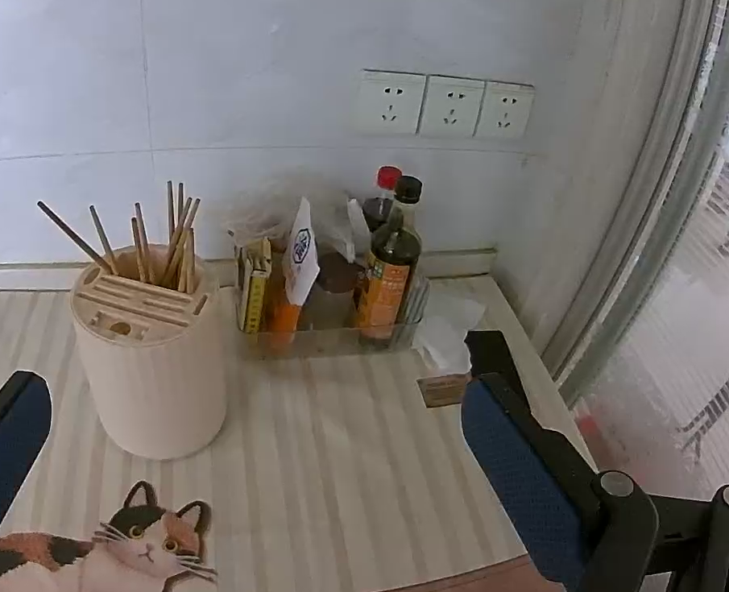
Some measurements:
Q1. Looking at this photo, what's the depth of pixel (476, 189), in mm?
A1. 744 mm.

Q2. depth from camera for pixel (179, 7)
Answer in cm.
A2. 45 cm.

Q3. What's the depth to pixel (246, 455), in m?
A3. 0.54 m.

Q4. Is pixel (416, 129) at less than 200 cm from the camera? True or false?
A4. True.

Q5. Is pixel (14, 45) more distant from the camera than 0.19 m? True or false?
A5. True.

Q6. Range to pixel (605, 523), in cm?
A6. 7 cm.

